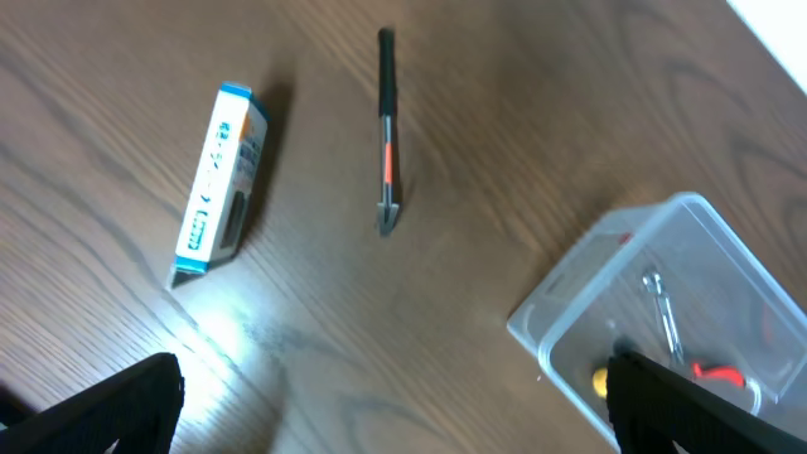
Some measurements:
Projected onto the approach axis, the distance from the fingertips to the small blue-and-white box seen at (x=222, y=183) comes to 19.7cm.
Measured at the fingertips, my distance to the container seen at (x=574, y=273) is 29.4cm.
The lateral offset of the small blue-and-white box from the gripper fingertips is 12.7cm to the left.
